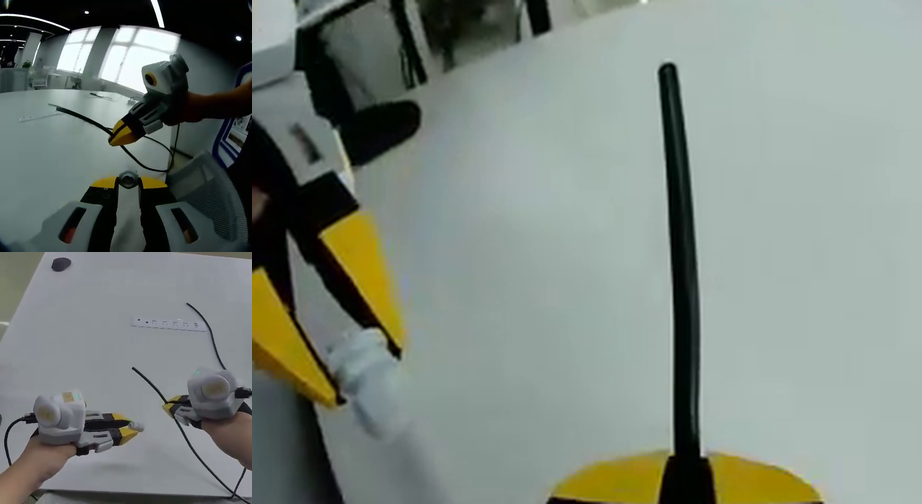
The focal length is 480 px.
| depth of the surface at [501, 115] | 18 inches |
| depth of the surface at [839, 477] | 8 inches |
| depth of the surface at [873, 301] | 11 inches |
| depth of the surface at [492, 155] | 16 inches |
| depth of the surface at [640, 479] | 3 inches |
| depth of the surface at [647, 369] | 11 inches |
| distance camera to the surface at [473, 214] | 15 inches |
